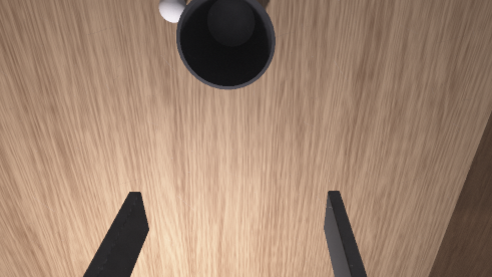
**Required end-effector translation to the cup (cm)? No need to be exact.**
Left by 3 cm, then up by 0 cm, then forward by 28 cm

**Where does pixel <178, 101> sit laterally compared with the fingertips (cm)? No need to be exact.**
Left by 9 cm

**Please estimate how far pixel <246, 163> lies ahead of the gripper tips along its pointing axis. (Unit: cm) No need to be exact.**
Roughly 28 cm

